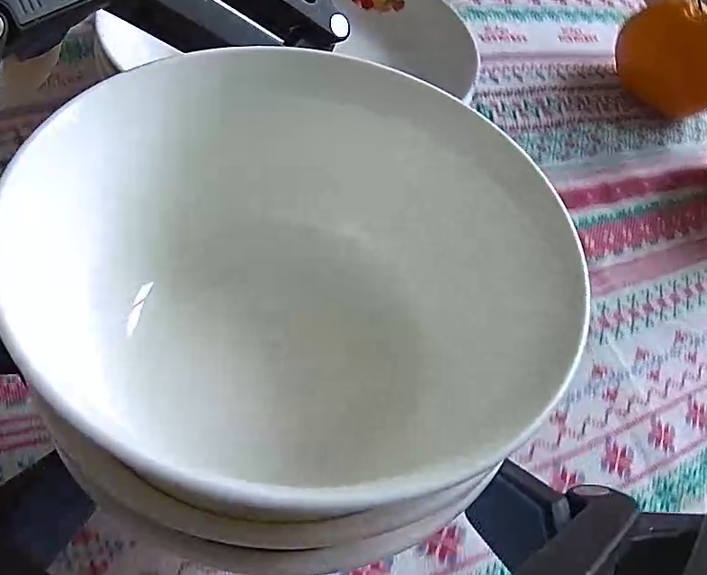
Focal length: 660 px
distance camera the white plate at pixel (394, 29)
Report lengths in inches. 13.6 in
distance camera pixel (680, 439)
Report lengths in inches. 10.2 in
distance camera pixel (654, 286)
Report lengths in inches. 12.2 in
distance camera pixel (633, 426)
Report lengths in inches. 10.1 in
distance camera pixel (155, 74)
Report lengths in inches. 5.1 in
distance camera pixel (268, 511)
Report lengths in inches. 3.2 in
How far away does pixel (702, 453) sit from the point where this was shot (inches)? 10.1 in
Please report the distance between the lens and pixel (38, 103). Report lengths in inches. 11.5 in
